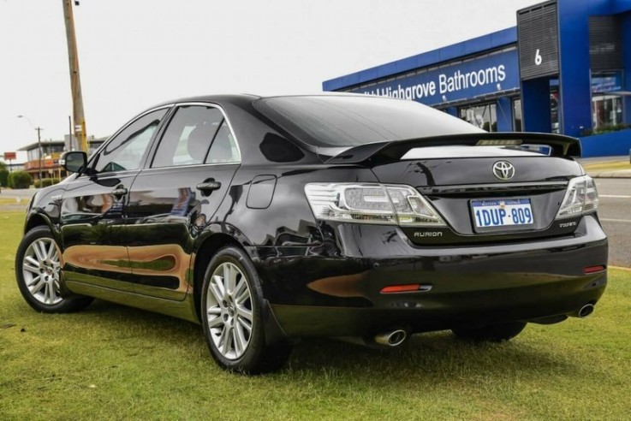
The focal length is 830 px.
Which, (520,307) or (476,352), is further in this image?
(476,352)

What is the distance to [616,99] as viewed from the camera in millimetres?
42656

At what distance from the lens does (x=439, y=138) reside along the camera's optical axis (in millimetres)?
3822

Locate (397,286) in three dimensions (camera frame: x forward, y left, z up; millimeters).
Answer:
(3602, -357, -329)

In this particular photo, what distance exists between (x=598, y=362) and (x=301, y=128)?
1989mm

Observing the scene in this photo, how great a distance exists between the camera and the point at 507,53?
4744 centimetres

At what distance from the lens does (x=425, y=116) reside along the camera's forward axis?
189 inches

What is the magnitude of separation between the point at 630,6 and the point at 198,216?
133ft

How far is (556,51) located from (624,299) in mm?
37462

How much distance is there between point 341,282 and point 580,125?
41.5 m

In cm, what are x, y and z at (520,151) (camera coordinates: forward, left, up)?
(420, -104, 30)

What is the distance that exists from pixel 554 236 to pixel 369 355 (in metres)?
1.25

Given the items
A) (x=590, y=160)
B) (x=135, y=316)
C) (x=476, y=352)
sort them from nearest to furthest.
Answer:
1. (x=476, y=352)
2. (x=135, y=316)
3. (x=590, y=160)

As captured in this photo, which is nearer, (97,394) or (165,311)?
(97,394)

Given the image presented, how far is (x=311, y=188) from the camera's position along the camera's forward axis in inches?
149

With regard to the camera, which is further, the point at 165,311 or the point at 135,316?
the point at 135,316

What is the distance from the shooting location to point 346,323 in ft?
12.1

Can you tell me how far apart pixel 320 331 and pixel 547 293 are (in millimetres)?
1083

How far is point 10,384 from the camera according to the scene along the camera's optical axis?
4125 mm

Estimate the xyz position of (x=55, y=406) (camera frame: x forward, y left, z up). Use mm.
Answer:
(3754, 1178, -885)

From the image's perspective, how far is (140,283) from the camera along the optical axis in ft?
16.6

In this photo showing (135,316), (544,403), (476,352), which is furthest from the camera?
(135,316)

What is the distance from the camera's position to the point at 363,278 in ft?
11.8
